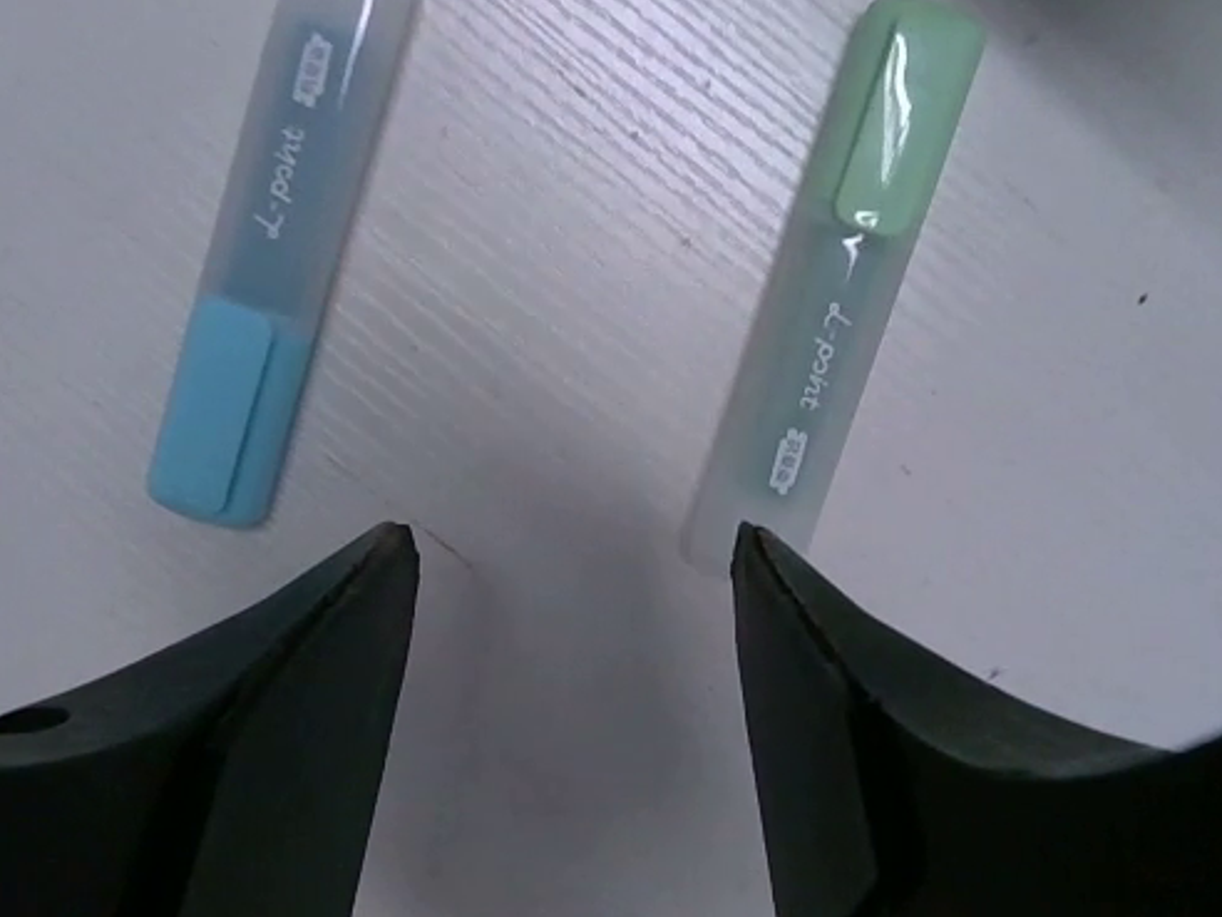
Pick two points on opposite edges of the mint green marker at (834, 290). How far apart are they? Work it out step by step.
Physical span ≈ 2.5 cm
Edges: (773, 269), (890, 309)
Apparent span = √((890 − 773)² + (309 − 269)²) = 124 px
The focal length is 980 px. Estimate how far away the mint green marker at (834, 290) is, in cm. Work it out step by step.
Depth = focal length × physical span / apparent span = 980 × 2.5 / 124 = 19.8 cm
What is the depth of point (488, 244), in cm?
19.8
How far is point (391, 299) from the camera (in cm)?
19.9
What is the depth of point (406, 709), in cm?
21.4
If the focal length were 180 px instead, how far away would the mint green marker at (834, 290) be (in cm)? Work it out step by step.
Depth = focal length × physical span / apparent span = 180 × 2.5 / 124 = 3.6 cm
